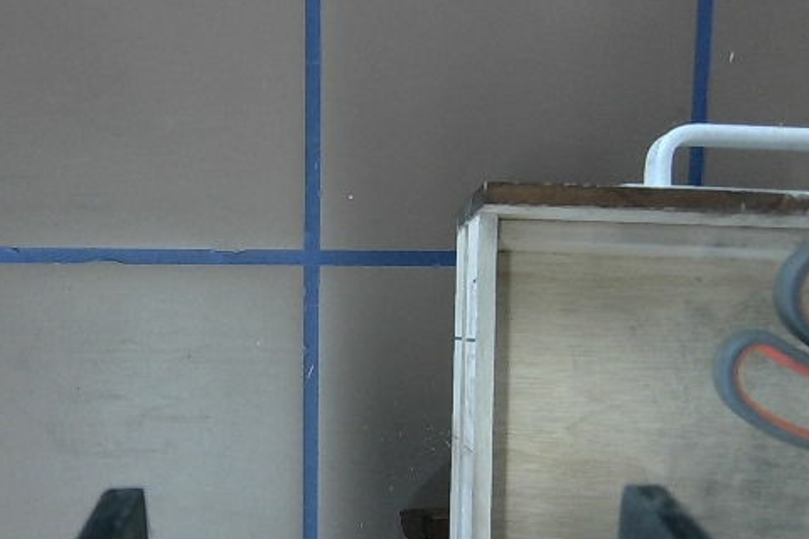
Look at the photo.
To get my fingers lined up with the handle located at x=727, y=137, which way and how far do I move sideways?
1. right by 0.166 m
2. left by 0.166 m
1
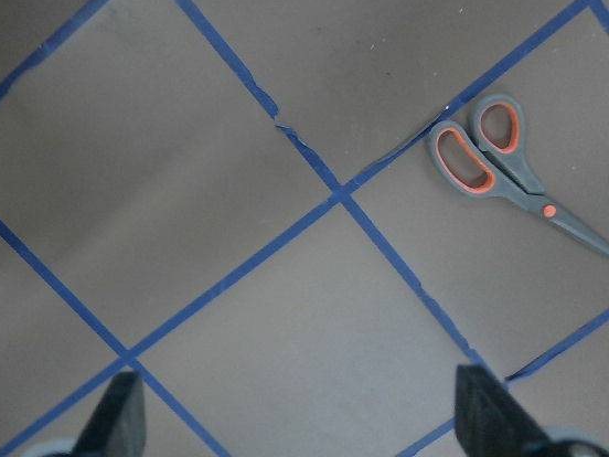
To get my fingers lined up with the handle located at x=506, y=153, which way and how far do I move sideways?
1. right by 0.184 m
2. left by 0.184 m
1
